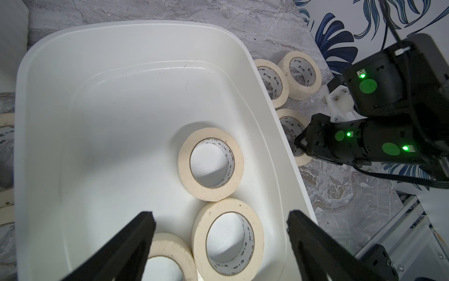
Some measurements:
<question>To centre the shallow off-white plastic storage box at (120, 87) in the next shot, should the wrist yaw right or left?</question>
<answer>left</answer>
<question>If the camera swivels sideways, in which direction, right or left, does the shallow off-white plastic storage box at (120, 87) get centred before it is lost?</question>
<answer>left</answer>
